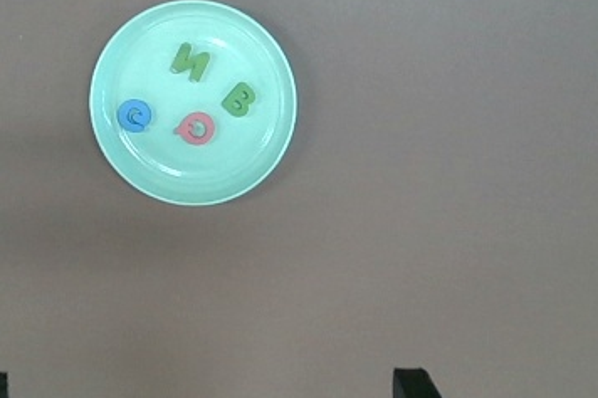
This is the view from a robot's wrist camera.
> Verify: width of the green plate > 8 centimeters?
yes
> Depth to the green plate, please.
64.3 centimeters, roughly.
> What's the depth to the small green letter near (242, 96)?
Somewhere near 64.2 centimeters.
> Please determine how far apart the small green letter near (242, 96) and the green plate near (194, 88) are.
Best guess: 4.9 centimeters.
